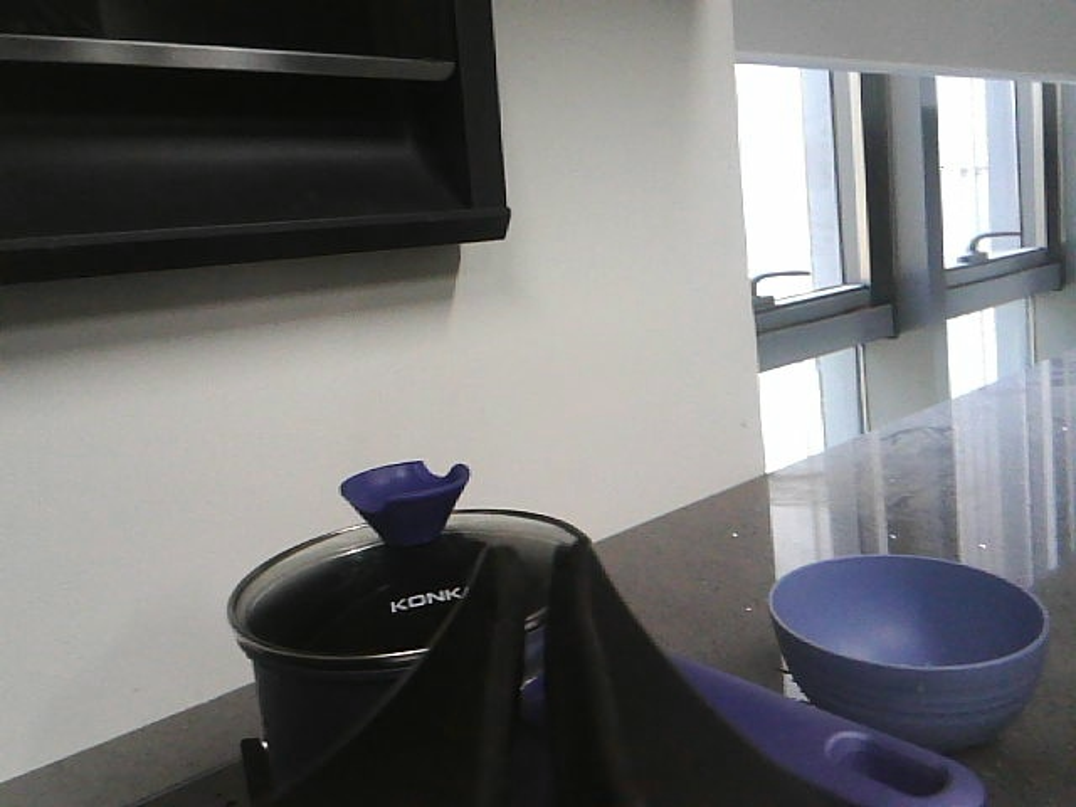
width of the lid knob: 2 inches
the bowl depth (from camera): 21 inches
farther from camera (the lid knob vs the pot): the lid knob
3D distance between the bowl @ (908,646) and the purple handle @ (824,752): 14 inches
